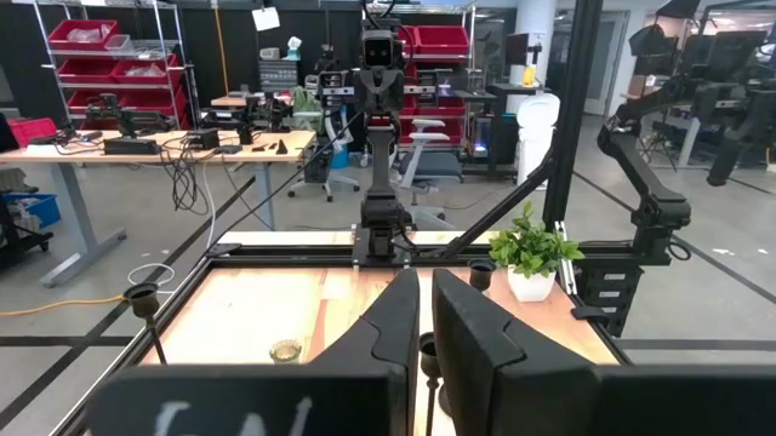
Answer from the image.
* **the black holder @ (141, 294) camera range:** 40.3 centimeters
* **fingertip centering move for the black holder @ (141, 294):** 27.0 centimeters left and 15.3 centimeters down
